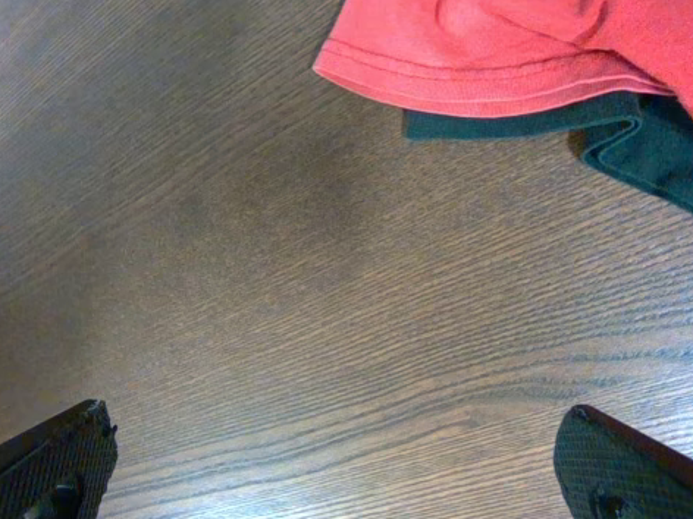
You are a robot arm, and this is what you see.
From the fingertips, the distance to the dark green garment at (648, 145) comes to 0.173 m.
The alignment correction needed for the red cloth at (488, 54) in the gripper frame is 0.066 m right and 0.064 m up.
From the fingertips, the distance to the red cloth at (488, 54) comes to 0.178 m.
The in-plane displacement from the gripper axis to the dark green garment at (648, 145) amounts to 0.123 m right and 0.032 m up.
